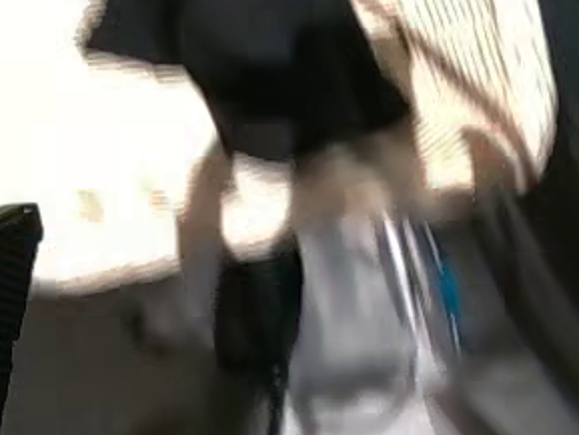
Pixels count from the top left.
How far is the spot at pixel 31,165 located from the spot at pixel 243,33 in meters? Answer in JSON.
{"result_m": 0.100}
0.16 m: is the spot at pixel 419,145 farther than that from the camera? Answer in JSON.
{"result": true}
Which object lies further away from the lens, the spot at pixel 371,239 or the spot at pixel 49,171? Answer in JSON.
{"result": "spot at pixel 371,239"}
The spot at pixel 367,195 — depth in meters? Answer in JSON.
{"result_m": 0.287}
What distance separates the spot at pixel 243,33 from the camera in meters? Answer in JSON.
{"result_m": 0.297}
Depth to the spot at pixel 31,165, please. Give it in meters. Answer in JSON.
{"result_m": 0.314}
